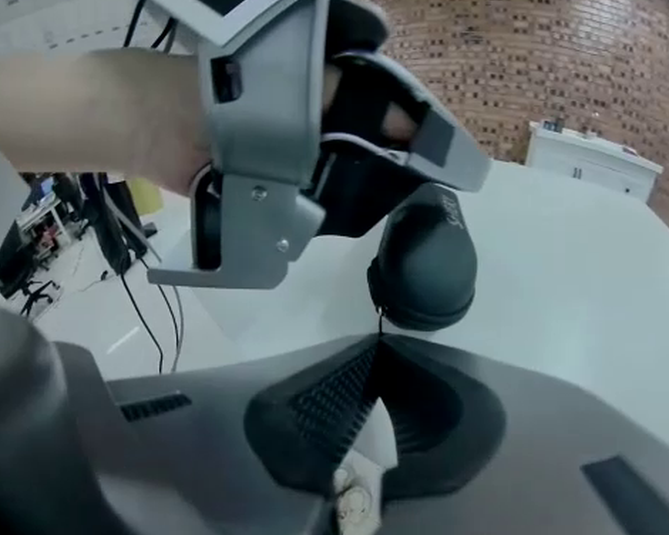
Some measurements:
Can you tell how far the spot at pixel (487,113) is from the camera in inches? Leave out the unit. 49.3
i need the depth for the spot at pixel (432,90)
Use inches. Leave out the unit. 56.3
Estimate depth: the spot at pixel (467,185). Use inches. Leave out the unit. 4.2
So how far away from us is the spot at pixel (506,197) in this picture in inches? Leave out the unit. 10.6
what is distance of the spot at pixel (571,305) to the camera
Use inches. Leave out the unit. 4.9
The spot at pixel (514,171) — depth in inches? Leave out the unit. 12.9
